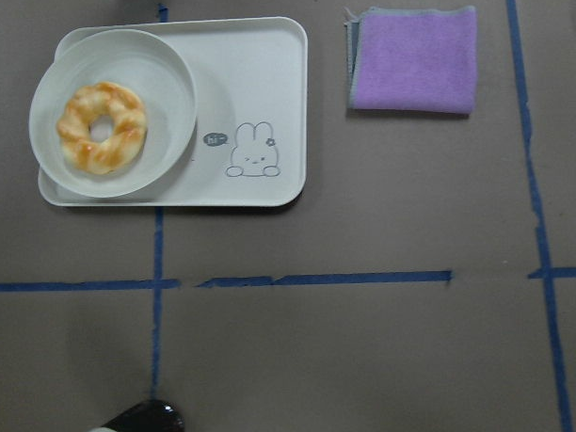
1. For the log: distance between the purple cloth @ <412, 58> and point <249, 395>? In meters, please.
0.388 m
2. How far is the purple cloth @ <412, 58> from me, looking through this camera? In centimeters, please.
46.1 cm
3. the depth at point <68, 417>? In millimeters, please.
460 mm
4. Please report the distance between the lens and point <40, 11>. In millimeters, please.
558 mm
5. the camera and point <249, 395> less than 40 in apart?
yes
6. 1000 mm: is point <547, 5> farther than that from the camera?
no
